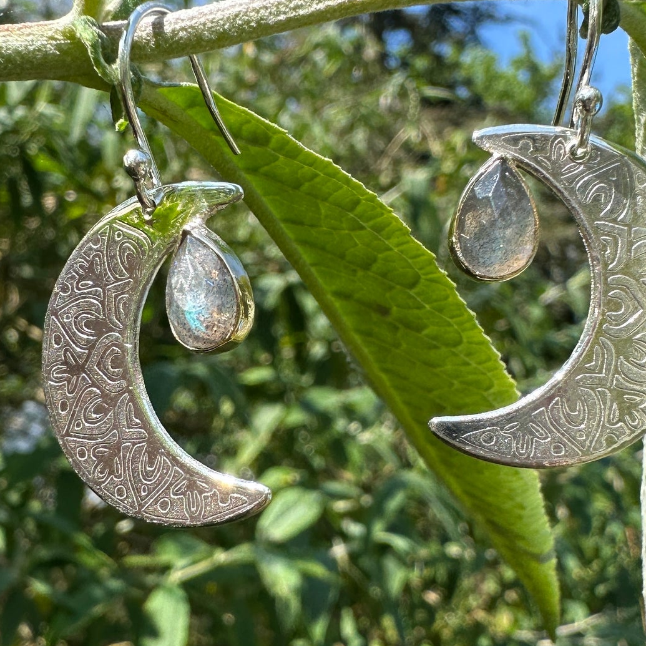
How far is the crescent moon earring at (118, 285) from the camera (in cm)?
6.7
